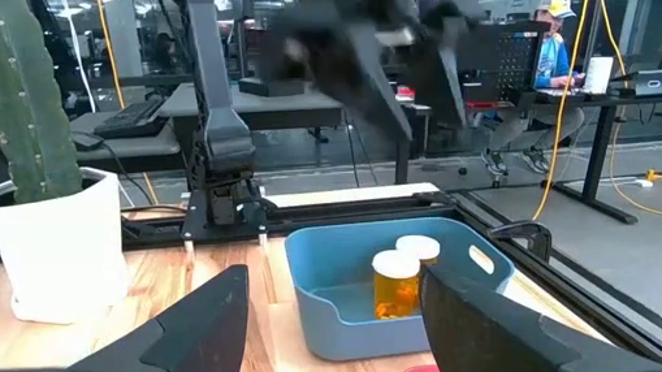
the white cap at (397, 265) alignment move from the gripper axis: 0.084 m right, 0.144 m down
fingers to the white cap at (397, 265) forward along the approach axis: 0.276 m
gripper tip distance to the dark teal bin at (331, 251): 0.381 m
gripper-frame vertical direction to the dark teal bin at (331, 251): down
